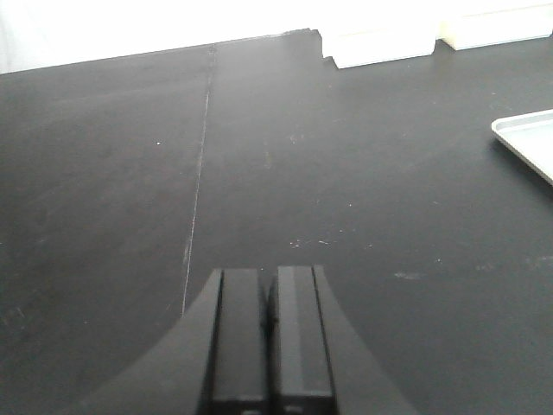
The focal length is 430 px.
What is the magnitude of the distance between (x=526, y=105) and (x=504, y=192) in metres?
0.15

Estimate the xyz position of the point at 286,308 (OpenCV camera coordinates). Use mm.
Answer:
(4, 26, 93)

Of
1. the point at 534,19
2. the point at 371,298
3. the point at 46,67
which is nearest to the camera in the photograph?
the point at 371,298

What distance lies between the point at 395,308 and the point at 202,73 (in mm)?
489

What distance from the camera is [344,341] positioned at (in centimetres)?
8.2

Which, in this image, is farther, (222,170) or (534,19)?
(534,19)

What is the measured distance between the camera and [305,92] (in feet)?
1.78

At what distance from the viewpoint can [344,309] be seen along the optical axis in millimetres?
269

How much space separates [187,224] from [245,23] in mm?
506

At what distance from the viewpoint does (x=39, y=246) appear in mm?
360

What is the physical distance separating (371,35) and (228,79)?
8.00 inches

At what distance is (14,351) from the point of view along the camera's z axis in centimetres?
27.6

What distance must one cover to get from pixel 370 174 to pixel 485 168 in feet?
0.31

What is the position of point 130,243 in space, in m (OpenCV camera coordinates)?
(-0.112, 0.045, 0.349)

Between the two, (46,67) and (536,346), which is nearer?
(536,346)

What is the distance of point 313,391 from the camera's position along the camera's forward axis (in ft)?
0.23

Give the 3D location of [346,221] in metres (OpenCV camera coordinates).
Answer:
(0.062, 0.026, 0.335)

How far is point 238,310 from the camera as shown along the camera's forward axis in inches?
3.71

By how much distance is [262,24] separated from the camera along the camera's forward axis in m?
0.75

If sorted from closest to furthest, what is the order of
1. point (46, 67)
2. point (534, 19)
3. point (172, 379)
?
point (172, 379)
point (534, 19)
point (46, 67)

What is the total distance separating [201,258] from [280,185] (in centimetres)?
10.5

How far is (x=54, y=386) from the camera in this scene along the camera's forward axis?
9.92 inches

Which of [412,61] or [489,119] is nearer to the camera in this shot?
[489,119]
